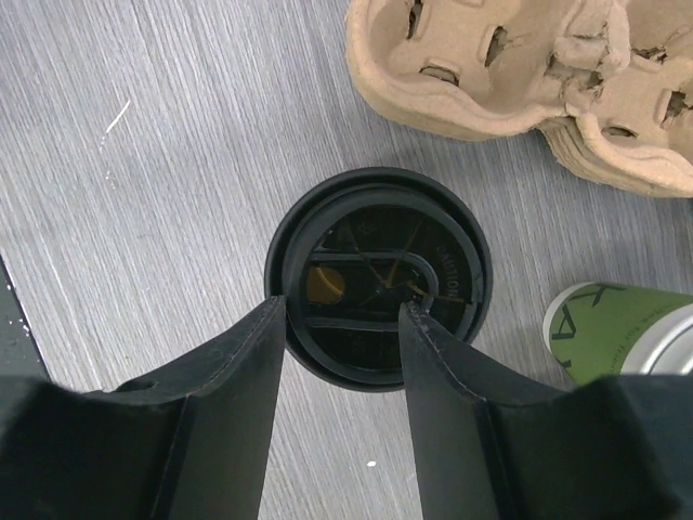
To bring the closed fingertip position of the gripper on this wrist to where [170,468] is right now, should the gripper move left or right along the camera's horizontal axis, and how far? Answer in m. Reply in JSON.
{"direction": "left", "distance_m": 0.022}

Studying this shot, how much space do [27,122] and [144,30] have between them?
91 millimetres

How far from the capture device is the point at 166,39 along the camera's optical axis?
0.822 feet

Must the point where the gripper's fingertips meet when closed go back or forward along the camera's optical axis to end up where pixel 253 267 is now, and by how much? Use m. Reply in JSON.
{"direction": "forward", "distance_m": 0.123}

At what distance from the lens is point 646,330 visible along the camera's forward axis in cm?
18.6

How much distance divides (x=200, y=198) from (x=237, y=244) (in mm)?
36

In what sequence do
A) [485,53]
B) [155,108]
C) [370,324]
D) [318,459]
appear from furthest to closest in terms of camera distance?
[318,459]
[155,108]
[485,53]
[370,324]

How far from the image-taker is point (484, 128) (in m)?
0.191

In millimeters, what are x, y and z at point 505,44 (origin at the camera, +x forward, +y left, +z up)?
(219, -82, 111)

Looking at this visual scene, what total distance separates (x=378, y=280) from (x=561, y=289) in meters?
0.184

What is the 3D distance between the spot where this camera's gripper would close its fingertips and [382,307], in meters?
0.016

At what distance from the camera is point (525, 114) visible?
0.191m

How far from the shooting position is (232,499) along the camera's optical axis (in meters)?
0.084

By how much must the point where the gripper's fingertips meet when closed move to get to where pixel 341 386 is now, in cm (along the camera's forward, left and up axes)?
(0.8, 0.0, -2.9)

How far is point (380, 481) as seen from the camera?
29.8 centimetres

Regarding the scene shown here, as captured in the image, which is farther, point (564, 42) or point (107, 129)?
point (107, 129)

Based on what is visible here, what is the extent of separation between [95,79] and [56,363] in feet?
0.603

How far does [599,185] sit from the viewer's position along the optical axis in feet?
0.885

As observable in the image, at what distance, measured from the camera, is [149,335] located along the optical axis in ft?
0.909

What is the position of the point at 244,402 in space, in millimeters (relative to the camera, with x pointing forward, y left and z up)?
(90, 22, -30)

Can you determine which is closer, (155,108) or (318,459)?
(155,108)

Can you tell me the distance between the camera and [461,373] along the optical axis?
0.083 m

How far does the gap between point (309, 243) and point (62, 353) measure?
23.2 centimetres

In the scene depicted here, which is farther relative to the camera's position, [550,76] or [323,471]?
[323,471]

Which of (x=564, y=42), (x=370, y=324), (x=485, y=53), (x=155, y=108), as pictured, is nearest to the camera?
(x=370, y=324)

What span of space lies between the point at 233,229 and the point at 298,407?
0.418 feet

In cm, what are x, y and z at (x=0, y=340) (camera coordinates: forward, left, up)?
(27.5, 22.7, -5.3)
